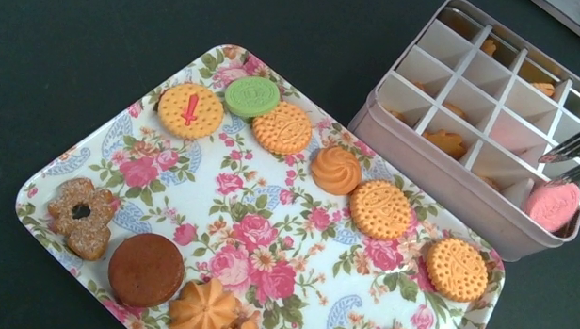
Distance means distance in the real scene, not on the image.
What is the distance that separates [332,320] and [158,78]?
229 millimetres

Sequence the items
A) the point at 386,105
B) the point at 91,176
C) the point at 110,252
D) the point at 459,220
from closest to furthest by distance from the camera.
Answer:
the point at 110,252 → the point at 91,176 → the point at 459,220 → the point at 386,105

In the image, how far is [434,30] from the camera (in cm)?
37.9

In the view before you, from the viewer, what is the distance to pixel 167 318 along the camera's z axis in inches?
9.91

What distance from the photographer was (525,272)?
335 mm

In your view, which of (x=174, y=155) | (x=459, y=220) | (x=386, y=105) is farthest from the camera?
(x=386, y=105)

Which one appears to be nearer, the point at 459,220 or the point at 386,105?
the point at 459,220

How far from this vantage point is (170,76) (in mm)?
337

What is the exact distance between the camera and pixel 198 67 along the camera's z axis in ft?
1.093

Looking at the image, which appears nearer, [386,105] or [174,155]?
[174,155]

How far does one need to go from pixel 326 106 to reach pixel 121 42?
0.595ft

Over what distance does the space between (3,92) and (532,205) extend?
39.5 centimetres

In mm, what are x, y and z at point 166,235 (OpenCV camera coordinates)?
(-83, 48, 274)

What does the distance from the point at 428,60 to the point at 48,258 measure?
1.061ft

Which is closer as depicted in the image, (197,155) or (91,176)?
(91,176)

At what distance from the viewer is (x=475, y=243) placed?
321 mm

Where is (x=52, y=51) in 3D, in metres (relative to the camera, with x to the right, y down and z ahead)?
(-0.188, -0.089, 0.321)

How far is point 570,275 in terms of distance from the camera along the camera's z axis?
345 mm

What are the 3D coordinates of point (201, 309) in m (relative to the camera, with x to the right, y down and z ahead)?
(-0.054, 0.088, 0.247)

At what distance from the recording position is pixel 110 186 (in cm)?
28.0

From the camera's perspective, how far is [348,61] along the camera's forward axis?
1.296ft

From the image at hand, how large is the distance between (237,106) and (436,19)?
0.203m

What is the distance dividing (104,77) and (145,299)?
0.181 metres
